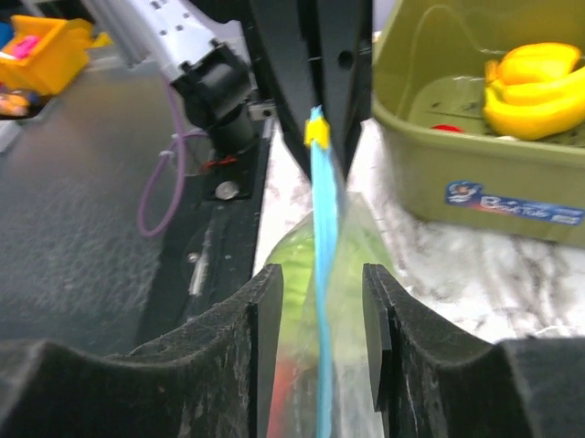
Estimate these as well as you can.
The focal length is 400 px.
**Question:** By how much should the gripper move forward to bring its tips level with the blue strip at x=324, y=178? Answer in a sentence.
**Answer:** Ignoring sideways offset, the blue strip at x=324, y=178 is ahead of the fingertips along the gripper's axis by 5.5 cm.

